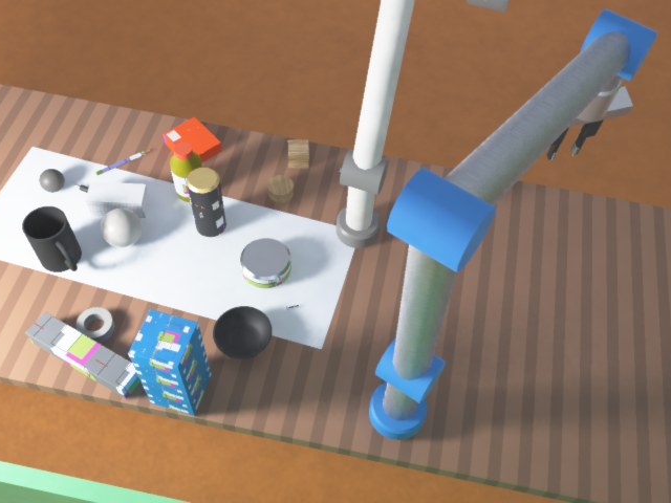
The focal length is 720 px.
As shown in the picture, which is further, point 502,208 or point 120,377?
point 502,208

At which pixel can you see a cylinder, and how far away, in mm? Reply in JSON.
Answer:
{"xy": [280, 189], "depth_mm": 1302}

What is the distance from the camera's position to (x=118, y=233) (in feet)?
3.92

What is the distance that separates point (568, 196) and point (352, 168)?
474mm

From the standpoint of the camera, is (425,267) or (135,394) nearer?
(425,267)

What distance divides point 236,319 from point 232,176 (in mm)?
307

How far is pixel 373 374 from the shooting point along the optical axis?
44.63 inches

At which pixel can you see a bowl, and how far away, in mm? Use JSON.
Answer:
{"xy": [242, 332], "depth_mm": 1160}

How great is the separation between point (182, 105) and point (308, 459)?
1.39 metres

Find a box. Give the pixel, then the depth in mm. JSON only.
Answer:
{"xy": [171, 362], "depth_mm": 942}

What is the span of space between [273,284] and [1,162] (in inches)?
22.49

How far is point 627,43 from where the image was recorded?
86.5 cm

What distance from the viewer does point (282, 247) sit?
3.991 feet

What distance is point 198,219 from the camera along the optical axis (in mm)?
1221

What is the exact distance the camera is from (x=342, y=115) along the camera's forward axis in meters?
2.64

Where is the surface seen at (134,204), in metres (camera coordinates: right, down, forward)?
(-0.346, -0.081, 1.250)

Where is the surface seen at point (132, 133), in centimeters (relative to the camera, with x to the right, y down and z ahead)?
(-38.9, -22.6, 139.0)

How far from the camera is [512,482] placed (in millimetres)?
1048

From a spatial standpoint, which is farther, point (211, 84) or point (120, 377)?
point (211, 84)

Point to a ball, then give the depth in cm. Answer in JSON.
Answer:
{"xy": [121, 227], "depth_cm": 119.5}

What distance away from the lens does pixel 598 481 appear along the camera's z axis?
3.456 ft
